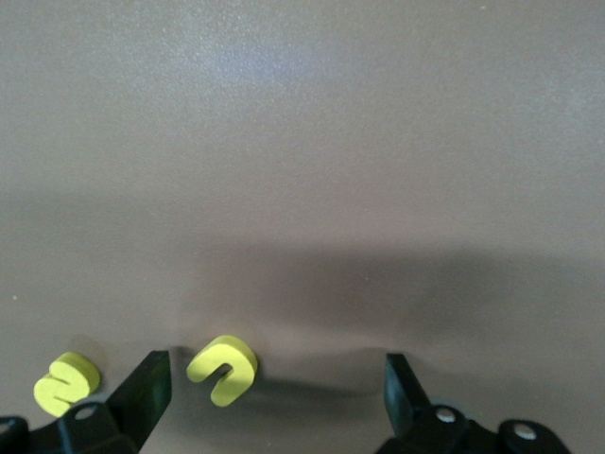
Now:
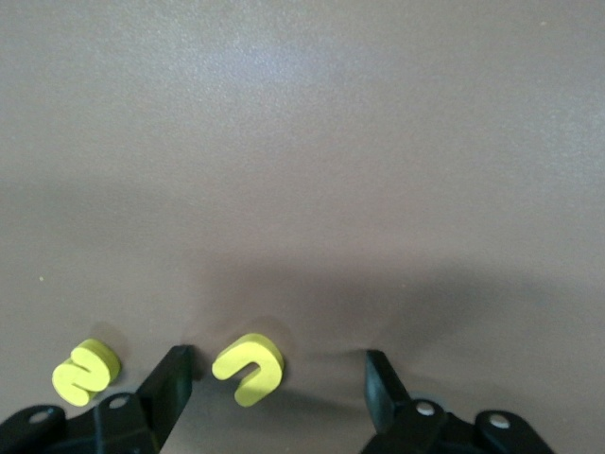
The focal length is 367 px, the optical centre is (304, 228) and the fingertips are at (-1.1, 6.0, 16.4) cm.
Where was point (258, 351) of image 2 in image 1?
[230, 352]
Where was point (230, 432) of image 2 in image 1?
[214, 429]
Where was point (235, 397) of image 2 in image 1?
[211, 398]
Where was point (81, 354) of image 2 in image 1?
[59, 367]
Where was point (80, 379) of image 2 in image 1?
[61, 392]
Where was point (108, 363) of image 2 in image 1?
[86, 374]
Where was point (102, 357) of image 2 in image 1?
[80, 370]
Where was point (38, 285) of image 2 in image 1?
[12, 304]
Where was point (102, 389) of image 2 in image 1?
[80, 399]
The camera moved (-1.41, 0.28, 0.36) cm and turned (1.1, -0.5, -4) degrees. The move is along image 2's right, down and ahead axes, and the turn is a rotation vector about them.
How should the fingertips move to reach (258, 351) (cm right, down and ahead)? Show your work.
In image 1: (230, 352)
Lens distortion: small
With the camera's turn undone = (230, 352) rotated by (-1.1, 0.5, 4) degrees = (224, 354)
Parallax in x = 224 - 258 = -34 px
Pixels from centre = 224 - 304 = -80 px
Depth = (focal length · move right - pixels from centre · move ahead) / parallax = (367 · (-1.41) - (-80) · 0.36) / (-34) = (-517.47 - (-28.8)) / (-34) = -488.67 / (-34) = 14.4 cm
Right of the camera = (x - centre x) · depth / focal length = (258 - 304) · 14.4 / 367 = -1.8 cm
Down from the camera = (y - centre y) · depth / focal length = (351 - 228) · 14.4 / 367 = 4.8 cm
Offset = (right, down, depth) - fingertips = (-1.8, 4.8, 14.4) - (-1.1, 6.0, 16.4) = (-0.7, -1.2, -2.0) cm
Would the fingertips close on that exact spot? maybe
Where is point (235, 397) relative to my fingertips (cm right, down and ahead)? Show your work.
In image 1: (211, 398)
Lens distortion: small
With the camera's turn undone = (211, 398) rotated by (-1.1, 0.5, 4) degrees = (202, 399)
Parallax in x = 202 - 235 = -33 px
Pixels from centre = 202 - 304 = -102 px
Depth = (focal length · move right - pixels from centre · move ahead) / parallax = (367 · (-1.41) - (-102) · 0.36) / (-33) = (-517.47 - (-36.72)) / (-33) = -480.75 / (-33) = 14.6 cm
Right of the camera = (x - centre x) · depth / focal length = (235 - 304) · 14.6 / 367 = -2.7 cm
Down from the camera = (y - centre y) · depth / focal length = (397 - 228) · 14.6 / 367 = 6.7 cm
Offset = (right, down, depth) - fingertips = (-2.7, 6.7, 14.6) - (-1.1, 6.0, 16.4) = (-1.6, 0.7, -1.8) cm
Would the fingertips close on that exact spot? yes
